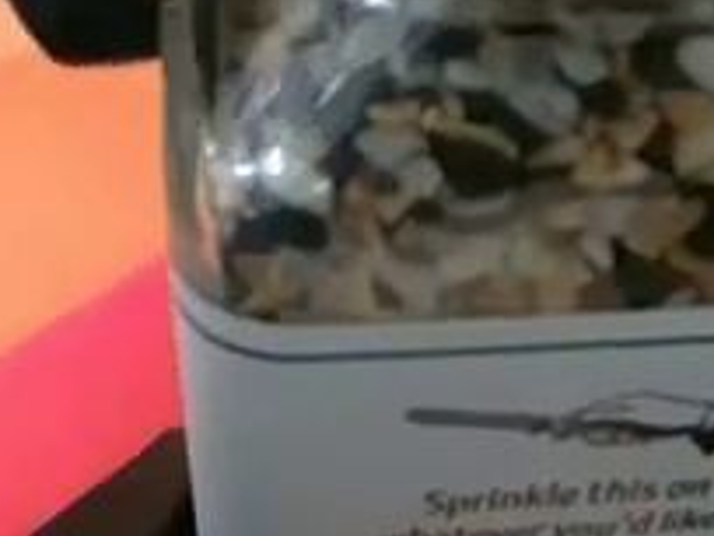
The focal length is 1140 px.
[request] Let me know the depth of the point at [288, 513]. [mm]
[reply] About 67mm
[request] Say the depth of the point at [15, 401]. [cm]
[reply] About 23.2cm
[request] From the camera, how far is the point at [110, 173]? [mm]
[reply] About 370mm
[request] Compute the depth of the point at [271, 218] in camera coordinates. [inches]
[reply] About 2.1in
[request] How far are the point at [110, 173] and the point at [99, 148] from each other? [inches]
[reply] About 0.5in
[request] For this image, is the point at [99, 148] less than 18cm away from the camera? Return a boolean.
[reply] False
